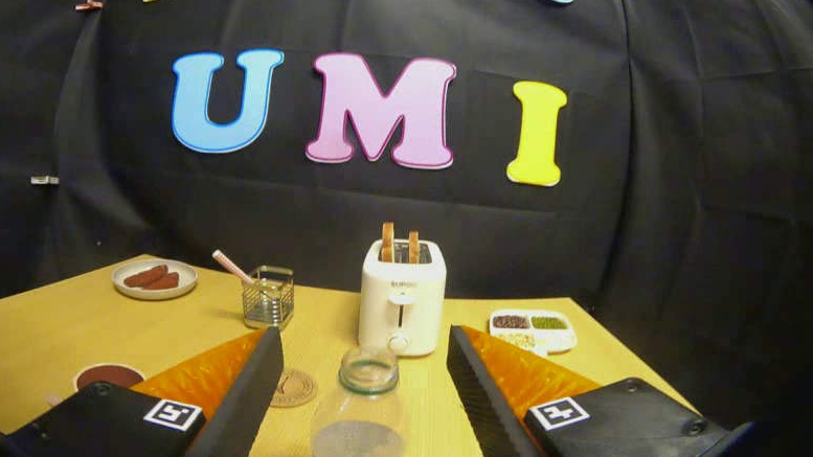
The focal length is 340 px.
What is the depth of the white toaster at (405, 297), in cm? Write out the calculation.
Actual span ≈ 10.9 cm
Opposite edges: (361, 294), (443, 300)
Apparent span = √((443 - 361)² + (300 - 294)²) = 82 px
Distance from the camera = focal length × actual span / apparent span = 340 × 10.9 / 82 = 45.2 cm
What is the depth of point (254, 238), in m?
0.803
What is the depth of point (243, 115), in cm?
78.9
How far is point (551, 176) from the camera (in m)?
0.744
